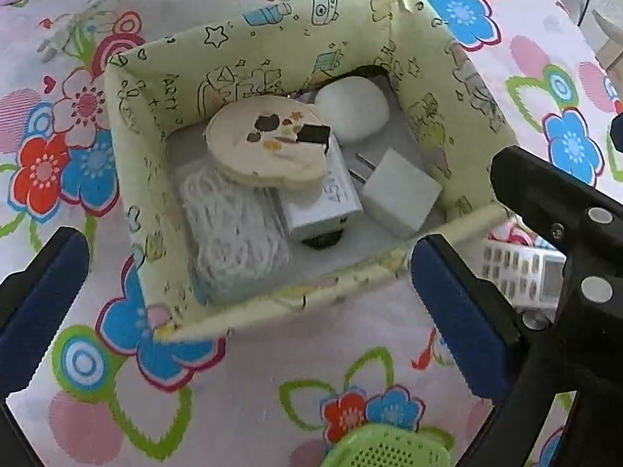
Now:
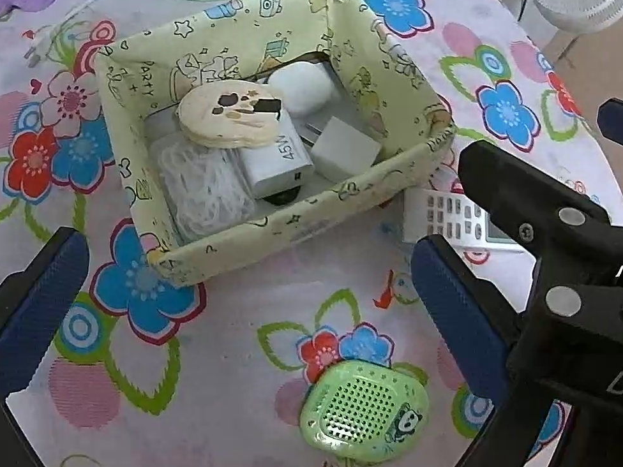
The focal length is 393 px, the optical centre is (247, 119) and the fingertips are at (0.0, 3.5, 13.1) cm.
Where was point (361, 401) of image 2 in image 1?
[381, 465]
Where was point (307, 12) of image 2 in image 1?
[368, 21]
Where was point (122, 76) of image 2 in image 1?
[139, 91]
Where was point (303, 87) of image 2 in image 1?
[356, 108]
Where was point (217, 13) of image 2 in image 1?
[259, 18]
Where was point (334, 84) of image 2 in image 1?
[390, 105]
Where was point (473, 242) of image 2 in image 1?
[527, 303]
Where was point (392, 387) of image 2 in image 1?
[416, 453]
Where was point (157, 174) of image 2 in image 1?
[179, 207]
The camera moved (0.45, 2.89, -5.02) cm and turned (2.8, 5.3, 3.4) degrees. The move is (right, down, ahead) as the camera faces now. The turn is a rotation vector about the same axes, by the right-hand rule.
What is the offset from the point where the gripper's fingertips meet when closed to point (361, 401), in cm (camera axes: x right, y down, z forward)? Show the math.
In image 1: (381, 465)
Lens distortion: too large to triangulate
Estimated depth ≈ 21.4 cm
Right of the camera ≈ 8.0 cm
Down from the camera ≈ 19.8 cm
From the fingertips = (right, down, depth) - fingertips = (8.0, 19.8, 21.4) - (0.0, 3.5, 13.1) = (8.0, 16.3, 8.3) cm
Between the fingers? no
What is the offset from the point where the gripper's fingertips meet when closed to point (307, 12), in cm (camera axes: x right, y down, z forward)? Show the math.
In image 1: (368, 21)
Lens distortion: small
Without the rotation = (368, 21) rotated by (-2.8, -5.3, -3.4) degrees = (323, 37)
Disparity in y = 37 - 12 = 25 px
Pixels from centre = 37 - 119 = -82 px
Depth = (focal length * move down - pixels from centre * move ahead) / disparity = (393 * 2.89 - (-82) * (-5.02)) / 25 = (1135.77 - 411.64) / 25 = 724.13 / 25 = 29.0 cm
Right of the camera ≈ 4.7 cm
Down from the camera ≈ -8.2 cm
From the fingertips = (right, down, depth) - fingertips = (4.7, -8.2, 29.0) - (0.0, 3.5, 13.1) = (4.7, -11.7, 15.9) cm
Between the fingers? no
